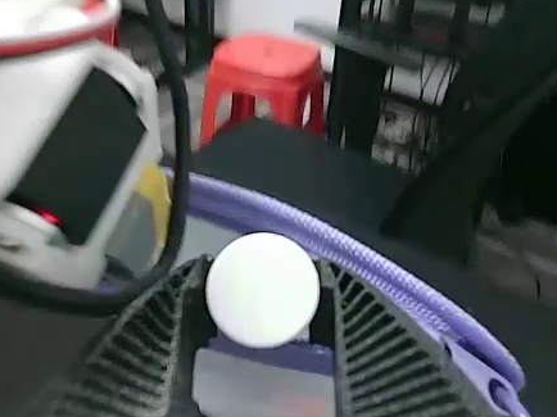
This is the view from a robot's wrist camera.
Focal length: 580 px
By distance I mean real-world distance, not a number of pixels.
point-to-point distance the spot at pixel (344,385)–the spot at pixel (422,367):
13mm
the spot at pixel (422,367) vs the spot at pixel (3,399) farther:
the spot at pixel (3,399)
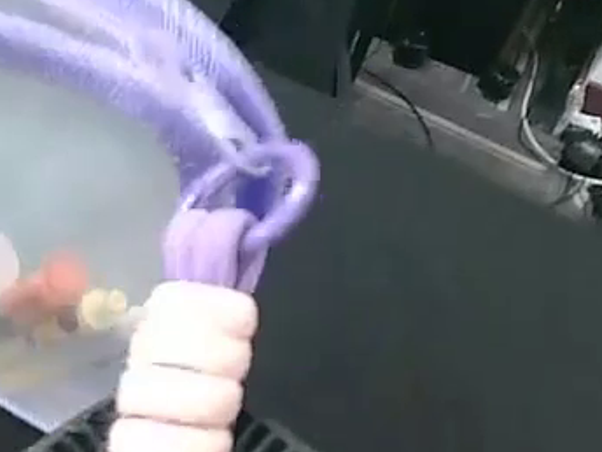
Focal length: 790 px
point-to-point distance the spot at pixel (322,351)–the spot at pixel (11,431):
133mm
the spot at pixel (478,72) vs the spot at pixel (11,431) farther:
the spot at pixel (478,72)
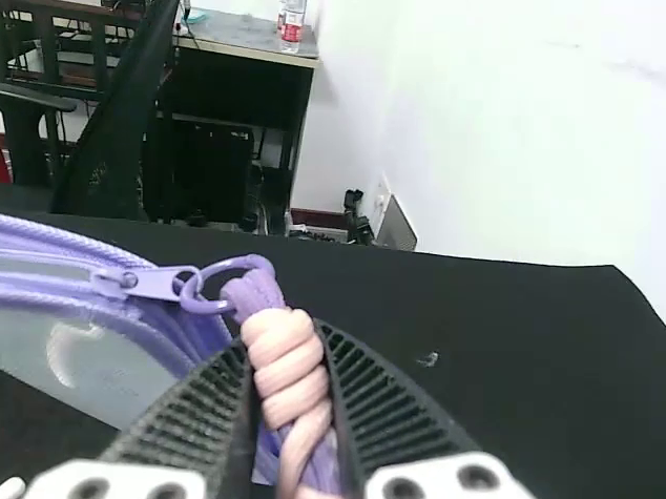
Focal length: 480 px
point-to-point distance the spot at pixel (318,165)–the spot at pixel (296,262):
1384mm
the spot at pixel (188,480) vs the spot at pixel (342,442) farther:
the spot at pixel (342,442)
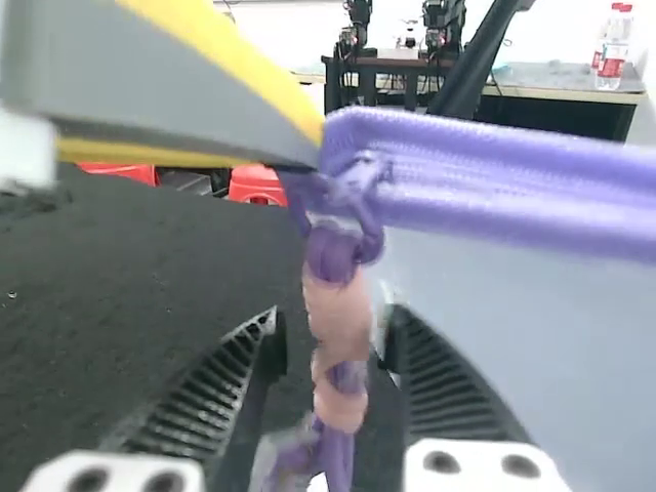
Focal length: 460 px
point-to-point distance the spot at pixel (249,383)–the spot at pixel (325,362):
31mm
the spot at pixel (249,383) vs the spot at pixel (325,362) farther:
the spot at pixel (325,362)
